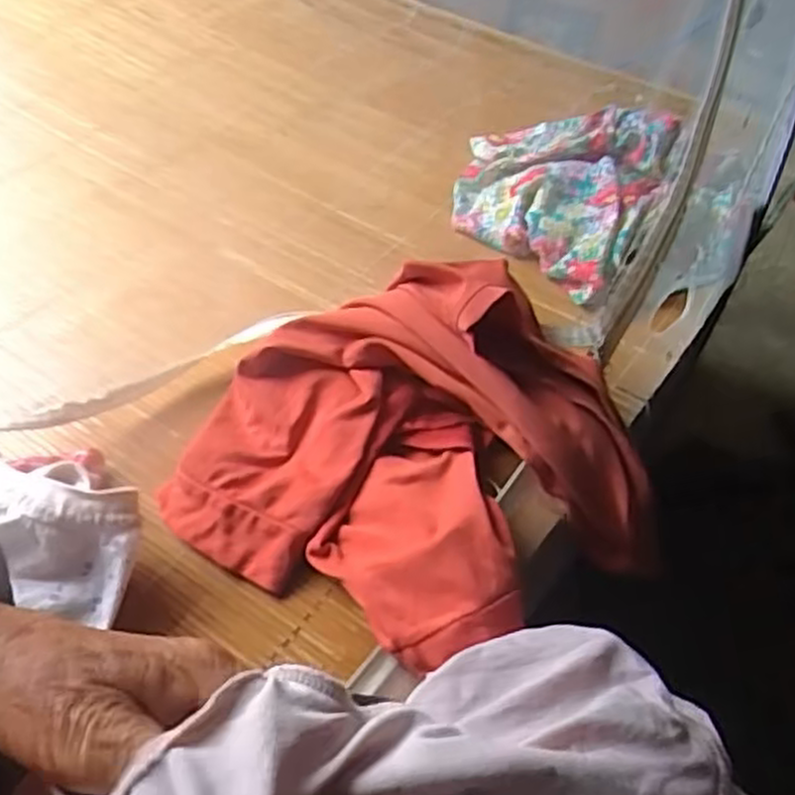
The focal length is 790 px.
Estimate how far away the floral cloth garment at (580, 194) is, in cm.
78.4
